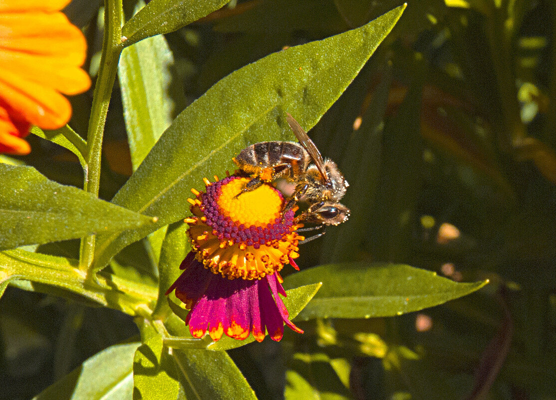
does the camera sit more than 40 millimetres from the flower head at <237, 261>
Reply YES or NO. YES.
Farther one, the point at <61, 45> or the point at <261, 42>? point at <261, 42>
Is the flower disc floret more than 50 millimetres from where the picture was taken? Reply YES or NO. YES.
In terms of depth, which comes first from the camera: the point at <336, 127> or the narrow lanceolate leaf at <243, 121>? narrow lanceolate leaf at <243, 121>
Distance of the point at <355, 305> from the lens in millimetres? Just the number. 109
